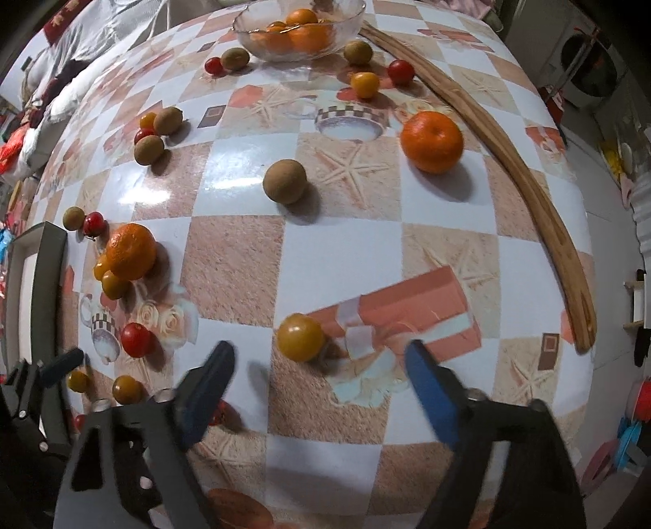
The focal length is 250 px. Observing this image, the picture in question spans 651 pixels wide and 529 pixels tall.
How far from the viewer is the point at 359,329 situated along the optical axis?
0.418ft

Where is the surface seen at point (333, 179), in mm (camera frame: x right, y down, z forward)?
(8, -59, 143)

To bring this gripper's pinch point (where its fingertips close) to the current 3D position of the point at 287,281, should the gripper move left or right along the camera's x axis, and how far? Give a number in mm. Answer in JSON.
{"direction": "left", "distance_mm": 18}

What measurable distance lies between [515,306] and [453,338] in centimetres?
5.0

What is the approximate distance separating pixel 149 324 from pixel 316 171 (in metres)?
0.15

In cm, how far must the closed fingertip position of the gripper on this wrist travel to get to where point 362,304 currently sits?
3.1

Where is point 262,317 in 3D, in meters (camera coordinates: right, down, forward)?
(-0.031, 0.022, 0.133)

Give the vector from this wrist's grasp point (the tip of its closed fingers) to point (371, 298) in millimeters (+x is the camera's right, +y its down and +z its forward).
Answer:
(26, -25, 0)

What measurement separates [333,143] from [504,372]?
18.2 centimetres

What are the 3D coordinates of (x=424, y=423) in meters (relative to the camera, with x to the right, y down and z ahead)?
(0.060, 0.083, 0.116)

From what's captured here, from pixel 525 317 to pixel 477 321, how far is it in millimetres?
40

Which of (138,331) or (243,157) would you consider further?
(243,157)

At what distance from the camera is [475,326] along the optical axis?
121mm

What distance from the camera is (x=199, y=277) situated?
141 mm

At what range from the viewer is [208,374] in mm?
82

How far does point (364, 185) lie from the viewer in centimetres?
14.0

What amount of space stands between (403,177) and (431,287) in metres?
0.07

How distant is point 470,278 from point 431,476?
0.415 ft

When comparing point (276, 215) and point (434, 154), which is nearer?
point (434, 154)

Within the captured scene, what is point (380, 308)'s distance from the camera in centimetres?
12.8

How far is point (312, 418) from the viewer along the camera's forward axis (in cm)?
12.2

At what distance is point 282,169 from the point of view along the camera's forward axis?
0.12 m

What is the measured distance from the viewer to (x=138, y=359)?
0.14 meters

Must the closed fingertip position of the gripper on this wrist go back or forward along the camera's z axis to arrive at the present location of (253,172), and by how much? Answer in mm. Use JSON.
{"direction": "forward", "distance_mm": 19}

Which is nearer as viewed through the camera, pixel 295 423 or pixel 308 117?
pixel 295 423
